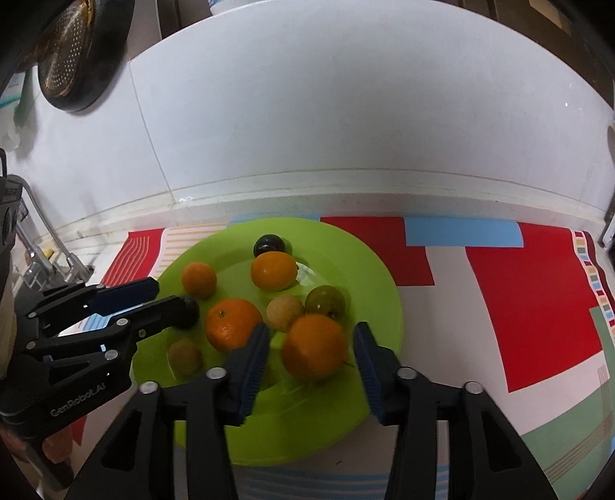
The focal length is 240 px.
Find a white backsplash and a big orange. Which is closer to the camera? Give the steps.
White backsplash: at (346, 115), depth ≈ 18.0 cm
Big orange: at (314, 345), depth ≈ 12.2 cm
Depths: 12.2 < 18.0
Closer to the camera: big orange
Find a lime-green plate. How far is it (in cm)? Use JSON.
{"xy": [377, 292], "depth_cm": 16.6}
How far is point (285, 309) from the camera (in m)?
0.156
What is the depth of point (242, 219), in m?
0.255
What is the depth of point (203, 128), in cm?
19.5
